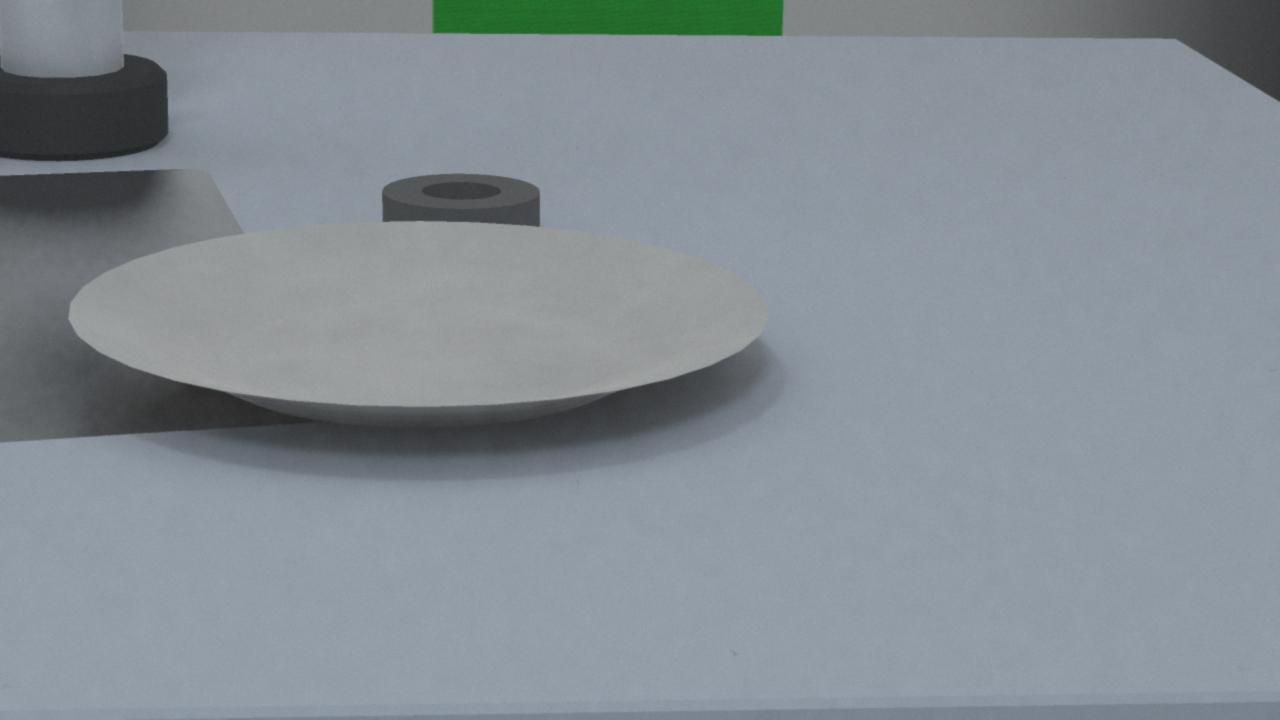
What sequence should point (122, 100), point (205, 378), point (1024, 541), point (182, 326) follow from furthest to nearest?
point (122, 100), point (182, 326), point (205, 378), point (1024, 541)

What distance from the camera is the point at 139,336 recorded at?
0.880 meters

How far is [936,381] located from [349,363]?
197 millimetres

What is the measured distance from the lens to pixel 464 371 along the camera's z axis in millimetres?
884

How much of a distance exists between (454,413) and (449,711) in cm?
19.7

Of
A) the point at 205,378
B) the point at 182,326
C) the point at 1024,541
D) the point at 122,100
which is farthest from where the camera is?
the point at 122,100

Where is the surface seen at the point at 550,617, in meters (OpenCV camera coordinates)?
(-0.023, 0.067, 0.690)

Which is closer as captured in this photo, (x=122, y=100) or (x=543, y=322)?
(x=543, y=322)

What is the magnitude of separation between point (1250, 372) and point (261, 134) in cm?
53.3

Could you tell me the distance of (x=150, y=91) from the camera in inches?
47.81

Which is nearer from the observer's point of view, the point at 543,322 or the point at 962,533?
the point at 962,533

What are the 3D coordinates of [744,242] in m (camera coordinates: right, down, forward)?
(0.042, -0.048, 1.081)

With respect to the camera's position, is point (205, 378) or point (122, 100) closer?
point (205, 378)

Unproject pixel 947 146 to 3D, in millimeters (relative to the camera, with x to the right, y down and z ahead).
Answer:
(147, -102, 1273)

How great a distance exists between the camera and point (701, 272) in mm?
952

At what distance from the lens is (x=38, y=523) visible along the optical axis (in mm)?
748

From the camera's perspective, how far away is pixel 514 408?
2.691 ft

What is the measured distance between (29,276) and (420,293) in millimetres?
154

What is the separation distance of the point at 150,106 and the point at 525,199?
24.1 cm

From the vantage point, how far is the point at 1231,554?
746 mm

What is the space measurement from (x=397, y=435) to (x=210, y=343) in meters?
0.105

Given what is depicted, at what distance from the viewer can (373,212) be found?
111.7 centimetres

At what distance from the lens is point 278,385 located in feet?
2.837
